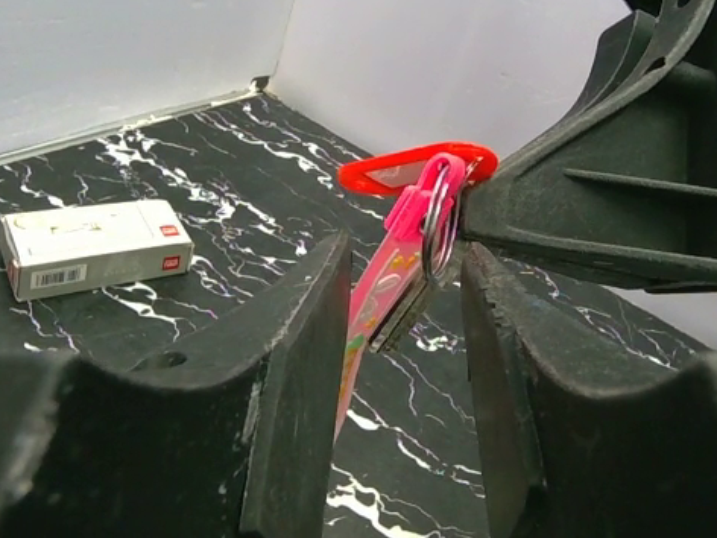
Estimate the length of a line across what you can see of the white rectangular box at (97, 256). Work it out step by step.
True span ≈ 5.9 cm
Endpoints: (92, 206), (101, 286)
Span in pixels = √((101 - 92)² + (286 - 206)²) = 81 px
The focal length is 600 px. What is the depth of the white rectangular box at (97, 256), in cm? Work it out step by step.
Depth = focal length · true span / span in pixels = 600 · 5.9 / 81 = 43.7 cm
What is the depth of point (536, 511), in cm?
6.5
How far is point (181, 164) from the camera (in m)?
0.581
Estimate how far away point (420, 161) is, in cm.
16.0
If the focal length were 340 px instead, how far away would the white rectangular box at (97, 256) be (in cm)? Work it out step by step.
Depth = focal length · true span / span in pixels = 340 · 5.9 / 81 = 24.8 cm
